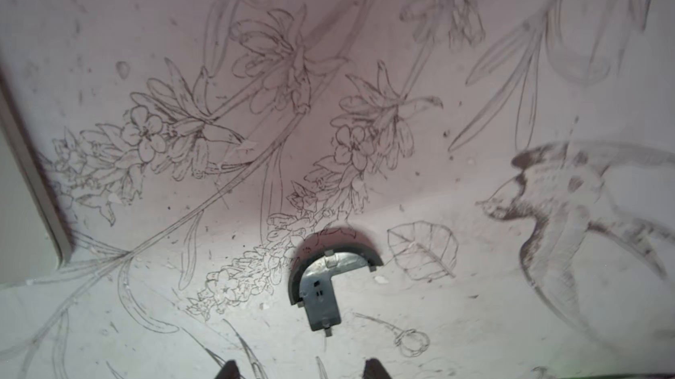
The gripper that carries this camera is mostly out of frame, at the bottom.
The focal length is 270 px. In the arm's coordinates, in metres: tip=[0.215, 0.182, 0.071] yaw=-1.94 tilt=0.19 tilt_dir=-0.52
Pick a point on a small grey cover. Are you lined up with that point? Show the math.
Small grey cover: at (330, 278)
Spot straight below the gripper: (301, 285)
Offset right in the image: about 0.016 m
Offset up in the image: about 0.003 m
Image right, in the arm's axes = (cos(yaw), sin(yaw)) = (cos(-1.94), sin(-1.94)) = (-0.361, -0.933)
Image up, in the arm's axes = (-sin(yaw), cos(yaw)) = (0.933, -0.361)
Move = offset right * image right + offset up * image up = 0.016 * (-0.361, -0.933) + 0.003 * (0.933, -0.361) = (-0.003, -0.016) m
New position = tip + move = (0.215, 0.182) + (-0.003, -0.016) = (0.212, 0.166) m
Length of the move = sqrt((-0.003)^2 + (-0.016)^2) = 0.016 m
Lined up (within 0.02 m)? 0.016 < 0.02, so yes
